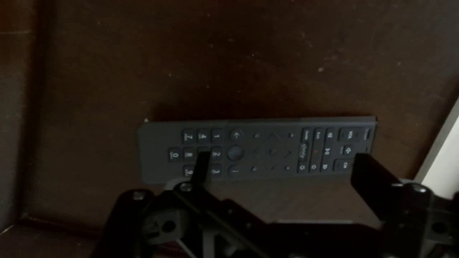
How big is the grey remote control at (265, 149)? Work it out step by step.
True size ≈ 16.7 cm
Edge pixels: (140, 153), (371, 147)
Size in pixels = √((371 − 140)² + (153 − 147)²) = 231 px
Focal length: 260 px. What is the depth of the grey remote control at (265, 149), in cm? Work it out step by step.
Depth = focal length × true size / size in pixels = 260 × 16.7 / 231 = 18.8 cm
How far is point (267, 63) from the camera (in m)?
0.19
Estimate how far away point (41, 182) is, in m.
0.20
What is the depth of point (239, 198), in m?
0.22
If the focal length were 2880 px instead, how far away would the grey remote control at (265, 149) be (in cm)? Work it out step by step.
Depth = focal length × true size / size in pixels = 2880 × 16.7 / 231 = 208.2 cm
